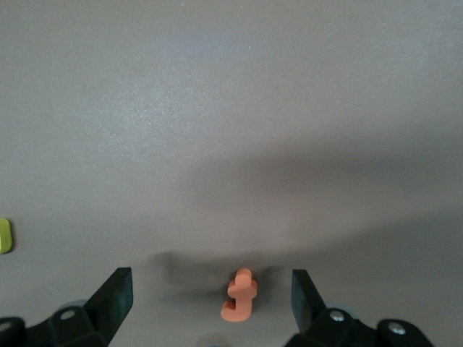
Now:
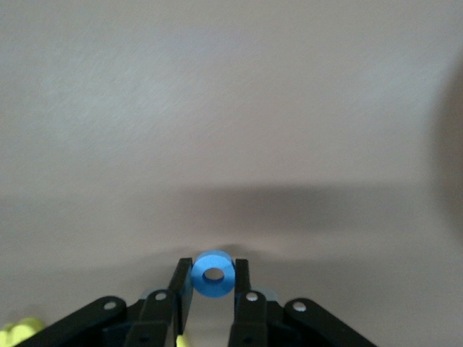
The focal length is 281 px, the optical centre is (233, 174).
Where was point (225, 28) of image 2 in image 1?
[200, 83]
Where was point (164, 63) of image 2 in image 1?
[149, 137]
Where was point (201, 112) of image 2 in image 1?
[198, 177]
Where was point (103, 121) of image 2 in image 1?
[107, 208]
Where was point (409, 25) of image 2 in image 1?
[418, 13]
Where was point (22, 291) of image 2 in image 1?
out of view
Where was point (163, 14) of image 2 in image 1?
[135, 88]
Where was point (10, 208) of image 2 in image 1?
[48, 305]
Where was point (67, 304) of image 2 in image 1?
out of view
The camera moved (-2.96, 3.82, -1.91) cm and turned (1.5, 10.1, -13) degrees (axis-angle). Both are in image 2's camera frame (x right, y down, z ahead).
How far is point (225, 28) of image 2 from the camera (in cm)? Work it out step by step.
Match in image 1: (200, 83)
Lens distortion: small
With the camera's turn undone = (200, 83) rotated by (-1.5, -10.1, 13) degrees = (171, 78)
Parallax in x = 171 - 225 = -54 px
Pixels from centre = 171 - 233 = -62 px
Depth = (focal length * move right - pixels from centre * move ahead) / parallax = (281 * (-2.96) - (-62) * (-1.91)) / (-54) = (-831.76 - 118.42) / (-54) = -950.18 / (-54) = 17.6 cm
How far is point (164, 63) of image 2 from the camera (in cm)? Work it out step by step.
Match in image 1: (149, 137)
Lens distortion: small
With the camera's turn undone = (149, 137) rotated by (-1.5, -10.1, 13) degrees = (103, 117)
Parallax in x = 103 - 164 = -61 px
Pixels from centre = 103 - 233 = -130 px
Depth = (focal length * move right - pixels from centre * move ahead) / parallax = (281 * (-2.96) - (-130) * (-1.91)) / (-61) = (-831.76 - 248.3) / (-61) = -1080.06 / (-61) = 17.7 cm
